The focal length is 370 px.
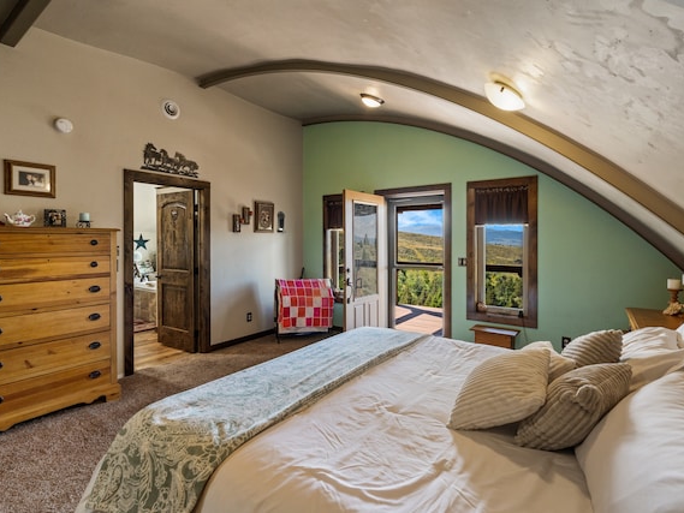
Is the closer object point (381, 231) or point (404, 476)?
point (404, 476)

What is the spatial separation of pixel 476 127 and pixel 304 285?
274 cm

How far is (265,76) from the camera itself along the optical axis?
3850mm

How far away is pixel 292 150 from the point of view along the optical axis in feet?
17.7

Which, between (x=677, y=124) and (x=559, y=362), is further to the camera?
(x=559, y=362)

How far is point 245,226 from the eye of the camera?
15.5ft

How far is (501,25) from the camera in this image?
1.47 m

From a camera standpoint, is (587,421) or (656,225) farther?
(656,225)

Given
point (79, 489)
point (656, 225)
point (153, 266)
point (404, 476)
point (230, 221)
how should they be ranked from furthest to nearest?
point (153, 266) → point (230, 221) → point (656, 225) → point (79, 489) → point (404, 476)

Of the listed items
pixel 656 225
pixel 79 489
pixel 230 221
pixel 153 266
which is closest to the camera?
pixel 79 489

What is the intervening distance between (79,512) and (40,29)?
3534 mm

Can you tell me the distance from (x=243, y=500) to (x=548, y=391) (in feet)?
3.31

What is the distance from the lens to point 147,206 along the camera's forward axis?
668 centimetres

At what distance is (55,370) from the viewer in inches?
107

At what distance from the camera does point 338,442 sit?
126 centimetres

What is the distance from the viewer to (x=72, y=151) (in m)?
3.18

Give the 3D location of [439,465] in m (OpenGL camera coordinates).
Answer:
(0.29, -0.63, -1.12)

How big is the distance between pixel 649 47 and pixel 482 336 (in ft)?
10.9

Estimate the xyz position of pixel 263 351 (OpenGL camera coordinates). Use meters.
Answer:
(-0.92, -1.12, -4.35)

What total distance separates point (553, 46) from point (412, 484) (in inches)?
61.7

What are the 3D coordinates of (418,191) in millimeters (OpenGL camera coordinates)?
(949, 805, -4579)

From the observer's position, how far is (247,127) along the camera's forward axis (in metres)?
4.72

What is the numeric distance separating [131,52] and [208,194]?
59.4 inches
